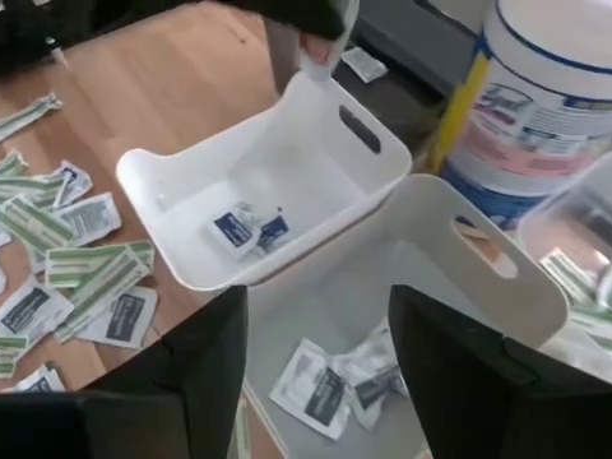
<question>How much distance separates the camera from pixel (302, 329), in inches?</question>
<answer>12.6 inches</answer>
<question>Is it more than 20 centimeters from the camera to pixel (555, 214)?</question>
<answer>yes</answer>
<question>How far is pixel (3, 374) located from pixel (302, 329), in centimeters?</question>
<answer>22.3 centimeters</answer>
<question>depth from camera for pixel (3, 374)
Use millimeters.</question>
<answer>289 millimeters</answer>
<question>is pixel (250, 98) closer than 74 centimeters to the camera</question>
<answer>yes</answer>
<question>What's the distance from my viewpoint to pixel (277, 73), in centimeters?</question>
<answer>43.9 centimeters</answer>
